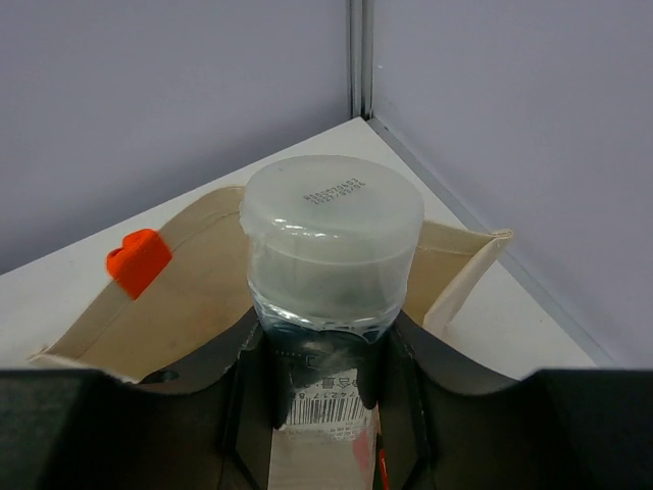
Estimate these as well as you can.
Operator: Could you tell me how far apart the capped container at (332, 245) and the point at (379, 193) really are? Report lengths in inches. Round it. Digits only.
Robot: 1
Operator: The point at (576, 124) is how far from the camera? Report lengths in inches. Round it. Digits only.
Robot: 14
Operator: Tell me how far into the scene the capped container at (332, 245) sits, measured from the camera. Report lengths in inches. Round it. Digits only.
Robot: 3
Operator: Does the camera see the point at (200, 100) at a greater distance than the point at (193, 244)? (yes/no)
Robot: Yes
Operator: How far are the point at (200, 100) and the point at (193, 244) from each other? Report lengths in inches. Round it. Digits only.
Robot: 14
